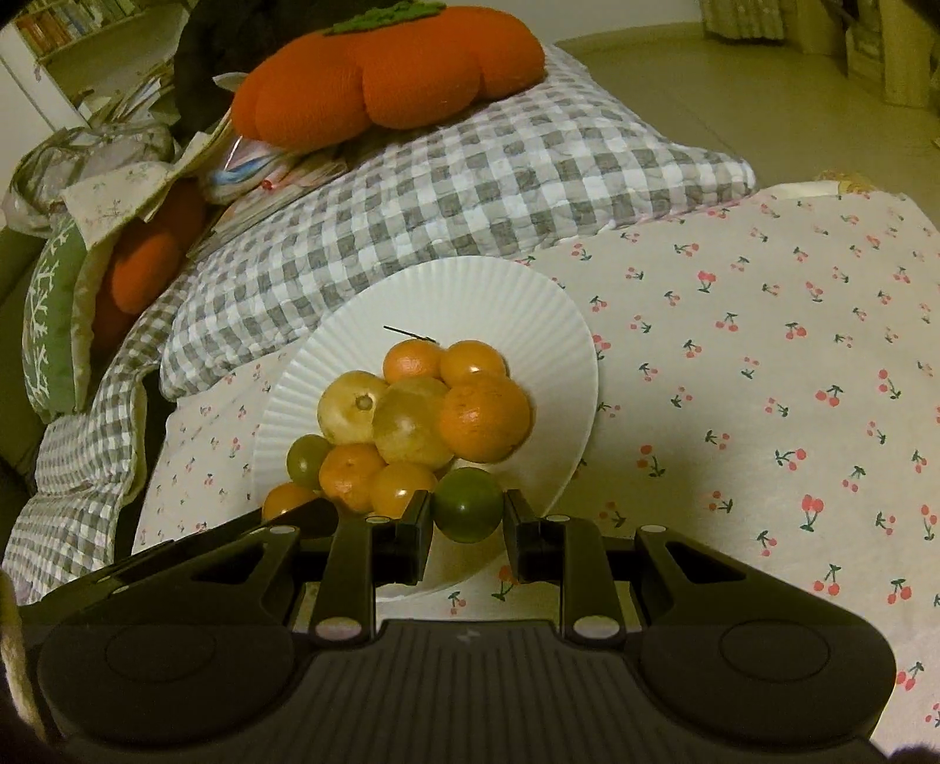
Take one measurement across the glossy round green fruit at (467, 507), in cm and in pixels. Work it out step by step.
True size ≈ 2.5 cm
Edges: (467, 467), (467, 543)
Size in the image = 543 - 467 = 76 px
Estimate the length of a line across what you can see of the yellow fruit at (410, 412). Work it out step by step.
True size ≈ 4.2 cm
Edges: (407, 378), (415, 463)
Size in the image = √((415 - 407)² + (463 - 378)²) = 85 px
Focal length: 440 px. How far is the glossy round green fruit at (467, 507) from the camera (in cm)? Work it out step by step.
Depth = focal length × true size / size in the image = 440 × 2.5 / 76 = 14.5 cm
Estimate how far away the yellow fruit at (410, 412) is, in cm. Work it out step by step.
Depth = focal length × true size / size in the image = 440 × 4.2 / 85 = 21.7 cm
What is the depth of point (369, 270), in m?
0.331
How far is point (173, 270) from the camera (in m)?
0.509
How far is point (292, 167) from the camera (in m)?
0.471
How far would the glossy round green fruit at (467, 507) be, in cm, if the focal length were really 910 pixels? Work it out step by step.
Depth = focal length × true size / size in the image = 910 × 2.5 / 76 = 29.9 cm
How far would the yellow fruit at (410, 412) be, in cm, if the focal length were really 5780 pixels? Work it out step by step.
Depth = focal length × true size / size in the image = 5780 × 4.2 / 85 = 285.6 cm
